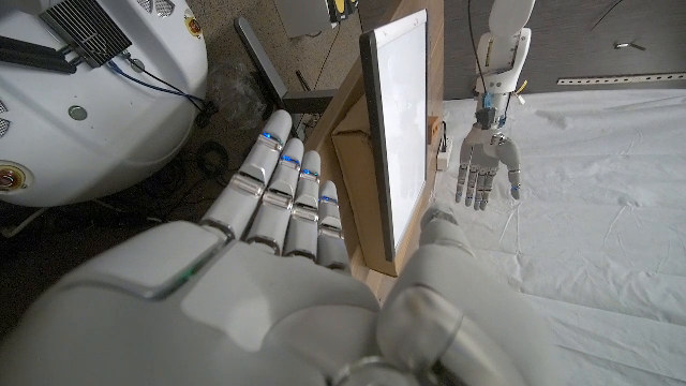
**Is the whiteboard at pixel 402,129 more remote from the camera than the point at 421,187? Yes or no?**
No

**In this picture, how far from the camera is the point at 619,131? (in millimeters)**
878 millimeters

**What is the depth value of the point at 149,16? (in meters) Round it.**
0.54 meters

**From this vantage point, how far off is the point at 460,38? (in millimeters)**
1807 millimeters

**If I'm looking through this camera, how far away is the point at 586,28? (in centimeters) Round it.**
149 centimeters

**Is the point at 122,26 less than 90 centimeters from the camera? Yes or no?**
Yes

